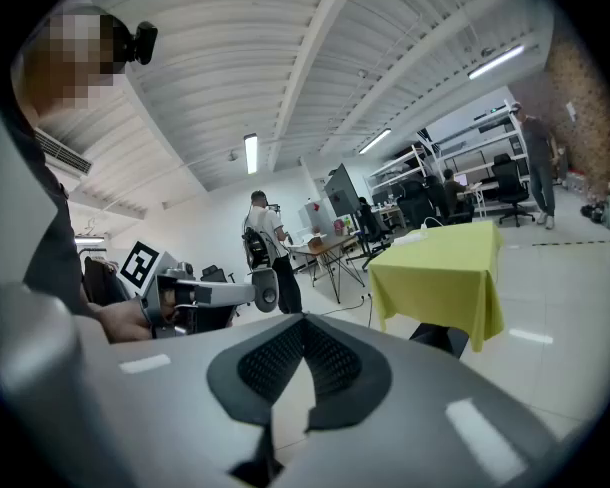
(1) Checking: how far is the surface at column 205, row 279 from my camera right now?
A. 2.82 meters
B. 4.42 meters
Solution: A. 2.82 meters
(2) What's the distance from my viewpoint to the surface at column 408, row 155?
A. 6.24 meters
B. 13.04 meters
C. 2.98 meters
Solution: C. 2.98 meters
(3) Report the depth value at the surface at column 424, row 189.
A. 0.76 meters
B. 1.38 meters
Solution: B. 1.38 meters
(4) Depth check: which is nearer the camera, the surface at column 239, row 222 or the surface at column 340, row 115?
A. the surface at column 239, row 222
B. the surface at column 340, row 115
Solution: B. the surface at column 340, row 115
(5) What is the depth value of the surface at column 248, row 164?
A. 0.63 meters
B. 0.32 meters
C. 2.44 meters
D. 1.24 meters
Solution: C. 2.44 meters
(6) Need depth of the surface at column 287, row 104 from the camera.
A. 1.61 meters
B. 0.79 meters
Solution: A. 1.61 meters
